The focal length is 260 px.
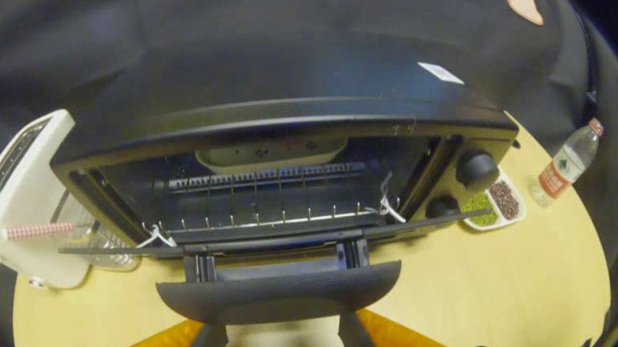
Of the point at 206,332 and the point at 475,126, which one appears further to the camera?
the point at 475,126

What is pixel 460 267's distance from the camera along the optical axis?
0.818 feet

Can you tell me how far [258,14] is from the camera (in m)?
0.357

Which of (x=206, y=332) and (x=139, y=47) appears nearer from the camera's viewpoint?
(x=206, y=332)

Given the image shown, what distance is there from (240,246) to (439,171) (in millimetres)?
141

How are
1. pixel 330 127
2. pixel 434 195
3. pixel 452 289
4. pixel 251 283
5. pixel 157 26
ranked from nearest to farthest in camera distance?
1. pixel 251 283
2. pixel 330 127
3. pixel 434 195
4. pixel 452 289
5. pixel 157 26

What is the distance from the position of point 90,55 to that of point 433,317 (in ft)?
2.259

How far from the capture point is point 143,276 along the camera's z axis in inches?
8.75

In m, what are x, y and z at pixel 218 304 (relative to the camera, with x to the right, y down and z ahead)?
(-0.034, 0.058, 0.084)

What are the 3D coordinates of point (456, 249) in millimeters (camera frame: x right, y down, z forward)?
(185, 98, 267)

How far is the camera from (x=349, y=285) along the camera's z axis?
9.0 centimetres

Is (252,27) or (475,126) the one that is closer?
(475,126)

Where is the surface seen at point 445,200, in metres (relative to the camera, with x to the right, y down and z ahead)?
(0.115, 0.022, 0.193)

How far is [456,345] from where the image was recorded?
177 millimetres

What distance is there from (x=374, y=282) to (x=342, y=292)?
0.046 feet

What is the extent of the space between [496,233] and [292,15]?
495mm

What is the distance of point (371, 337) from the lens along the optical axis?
0.091 metres

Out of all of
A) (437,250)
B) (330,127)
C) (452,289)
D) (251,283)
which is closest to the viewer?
(251,283)

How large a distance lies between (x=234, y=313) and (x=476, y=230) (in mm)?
325

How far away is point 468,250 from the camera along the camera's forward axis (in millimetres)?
266

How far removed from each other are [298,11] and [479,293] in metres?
0.538

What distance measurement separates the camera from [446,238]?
0.914ft

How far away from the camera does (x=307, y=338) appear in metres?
0.192
